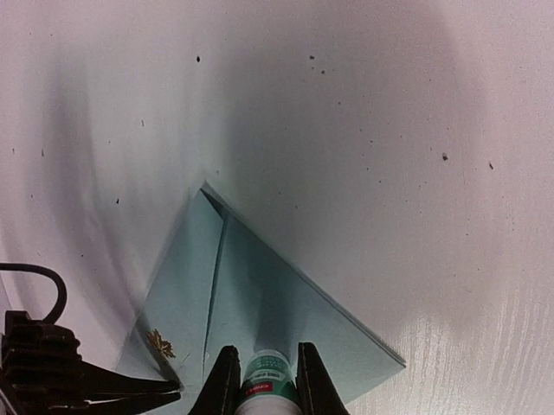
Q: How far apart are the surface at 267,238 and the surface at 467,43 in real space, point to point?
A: It's about 10.0 centimeters.
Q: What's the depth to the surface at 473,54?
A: It's roughly 6.9 centimeters from the lens.
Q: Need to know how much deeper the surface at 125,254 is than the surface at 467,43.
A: 9.0 centimeters, approximately.
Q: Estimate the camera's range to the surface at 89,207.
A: It's about 16.9 centimeters away.
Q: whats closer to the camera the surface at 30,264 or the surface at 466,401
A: The closer one is the surface at 466,401.
